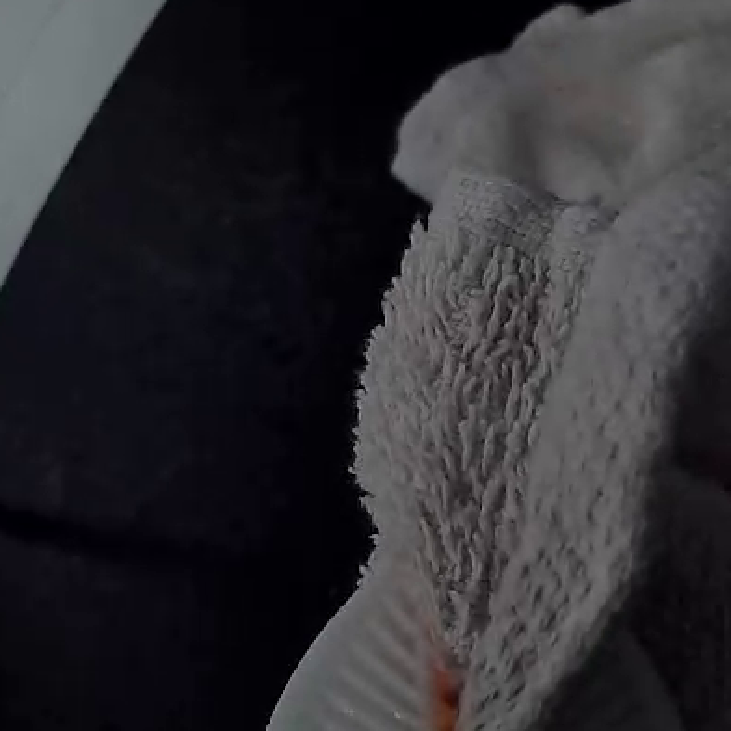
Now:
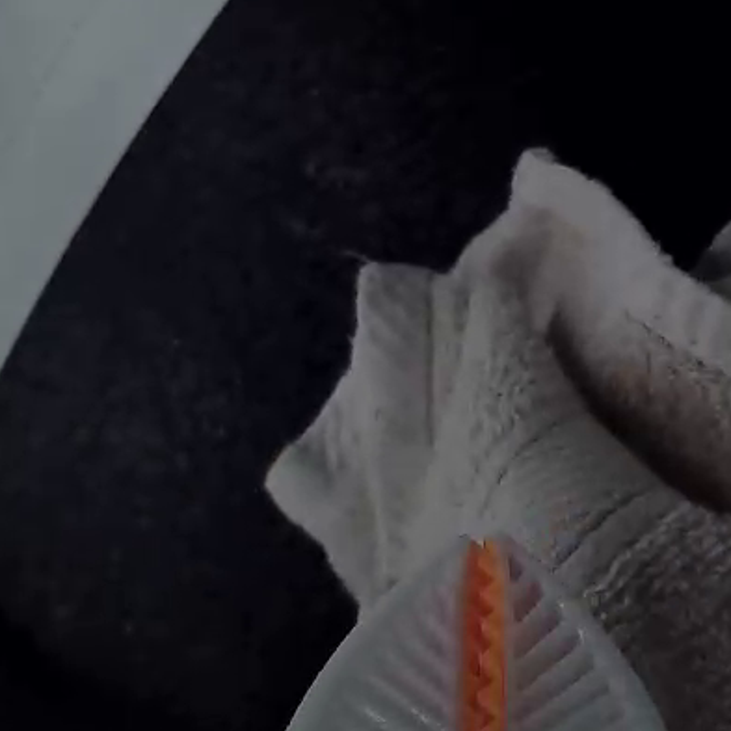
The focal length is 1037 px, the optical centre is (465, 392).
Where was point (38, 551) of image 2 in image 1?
[29, 440]
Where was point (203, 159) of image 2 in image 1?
[157, 112]
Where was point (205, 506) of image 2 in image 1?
[174, 350]
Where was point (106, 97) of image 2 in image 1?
[64, 95]
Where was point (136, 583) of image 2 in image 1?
[118, 428]
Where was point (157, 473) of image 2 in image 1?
[133, 340]
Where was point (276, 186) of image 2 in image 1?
[218, 116]
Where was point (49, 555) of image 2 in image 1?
[40, 439]
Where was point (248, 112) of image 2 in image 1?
[191, 72]
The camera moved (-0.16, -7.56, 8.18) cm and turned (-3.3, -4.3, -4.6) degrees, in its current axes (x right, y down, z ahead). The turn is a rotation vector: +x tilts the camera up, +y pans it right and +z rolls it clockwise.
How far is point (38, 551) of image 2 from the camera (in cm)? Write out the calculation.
Match in image 1: (29, 440)
Lens distortion: too large to triangulate
Depth ≈ 34.4 cm
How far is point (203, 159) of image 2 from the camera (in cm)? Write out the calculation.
Match in image 1: (157, 112)
Lens distortion: too large to triangulate
Depth ≈ 33.8 cm
